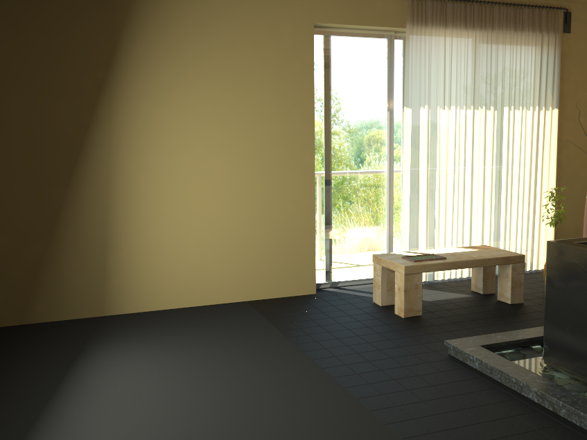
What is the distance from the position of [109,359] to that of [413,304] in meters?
2.21

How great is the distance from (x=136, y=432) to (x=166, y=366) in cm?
84

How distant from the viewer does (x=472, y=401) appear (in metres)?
3.15

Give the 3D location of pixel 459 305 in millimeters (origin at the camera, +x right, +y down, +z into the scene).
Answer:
(1344, 688, 4966)

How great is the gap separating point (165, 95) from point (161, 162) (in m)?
0.52

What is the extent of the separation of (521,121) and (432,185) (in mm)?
1145

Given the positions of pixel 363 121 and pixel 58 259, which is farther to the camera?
pixel 363 121

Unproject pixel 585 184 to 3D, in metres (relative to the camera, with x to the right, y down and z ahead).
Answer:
(3.01, -0.36, 6.30)

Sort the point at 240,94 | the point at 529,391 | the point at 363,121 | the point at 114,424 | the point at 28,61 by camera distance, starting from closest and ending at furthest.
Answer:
the point at 114,424
the point at 529,391
the point at 28,61
the point at 240,94
the point at 363,121

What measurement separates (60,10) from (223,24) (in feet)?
3.95

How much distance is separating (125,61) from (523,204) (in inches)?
154

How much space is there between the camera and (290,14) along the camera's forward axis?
5.02 meters

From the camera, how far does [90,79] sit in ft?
14.9

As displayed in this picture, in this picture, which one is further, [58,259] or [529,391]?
[58,259]

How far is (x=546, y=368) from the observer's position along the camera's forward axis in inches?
140

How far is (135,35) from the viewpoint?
4630 millimetres

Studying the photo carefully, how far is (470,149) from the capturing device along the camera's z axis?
226 inches

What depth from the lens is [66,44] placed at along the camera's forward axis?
14.7 ft

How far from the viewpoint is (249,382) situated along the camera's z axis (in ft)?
11.3

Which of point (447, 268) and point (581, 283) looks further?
point (447, 268)

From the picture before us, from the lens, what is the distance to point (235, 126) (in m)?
4.98

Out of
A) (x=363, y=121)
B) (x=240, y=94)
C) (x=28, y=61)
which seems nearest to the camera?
(x=28, y=61)

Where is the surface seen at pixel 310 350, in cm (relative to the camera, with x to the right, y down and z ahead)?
(11, 84, 395)
